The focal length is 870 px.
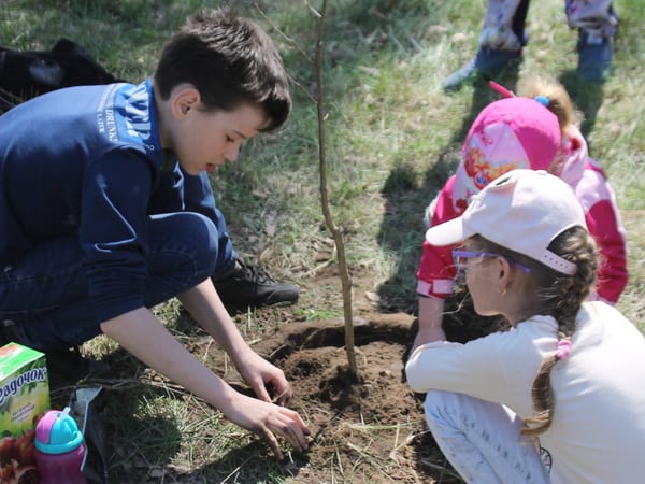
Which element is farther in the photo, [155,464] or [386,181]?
[386,181]

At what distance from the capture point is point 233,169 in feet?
13.3

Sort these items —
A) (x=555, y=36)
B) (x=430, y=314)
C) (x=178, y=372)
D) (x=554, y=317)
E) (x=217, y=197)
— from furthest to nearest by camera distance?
(x=555, y=36), (x=217, y=197), (x=430, y=314), (x=178, y=372), (x=554, y=317)

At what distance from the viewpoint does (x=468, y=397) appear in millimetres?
2222

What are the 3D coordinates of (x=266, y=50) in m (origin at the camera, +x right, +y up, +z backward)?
(-0.16, 0.55, -2.51)

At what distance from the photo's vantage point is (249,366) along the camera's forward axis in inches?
105

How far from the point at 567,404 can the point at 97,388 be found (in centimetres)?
137

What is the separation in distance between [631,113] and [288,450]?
9.14ft

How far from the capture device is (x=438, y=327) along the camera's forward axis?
3.00 metres

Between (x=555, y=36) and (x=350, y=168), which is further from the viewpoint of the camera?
(x=555, y=36)

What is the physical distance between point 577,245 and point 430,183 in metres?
2.08

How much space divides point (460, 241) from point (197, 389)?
0.83 metres

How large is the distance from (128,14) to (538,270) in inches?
154

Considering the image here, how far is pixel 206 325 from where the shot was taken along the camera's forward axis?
2792 millimetres

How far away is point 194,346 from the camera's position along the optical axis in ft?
10.1

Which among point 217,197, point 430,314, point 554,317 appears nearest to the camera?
point 554,317

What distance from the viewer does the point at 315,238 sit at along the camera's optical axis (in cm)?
369

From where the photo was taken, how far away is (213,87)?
94.8 inches

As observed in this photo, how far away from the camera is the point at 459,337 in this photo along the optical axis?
10.4 ft

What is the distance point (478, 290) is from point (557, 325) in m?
0.22

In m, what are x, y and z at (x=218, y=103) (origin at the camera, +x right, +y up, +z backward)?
(-0.29, 0.38, -2.42)

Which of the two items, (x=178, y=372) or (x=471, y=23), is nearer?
(x=178, y=372)

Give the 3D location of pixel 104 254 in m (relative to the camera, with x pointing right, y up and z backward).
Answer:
(-0.57, -0.03, -2.29)
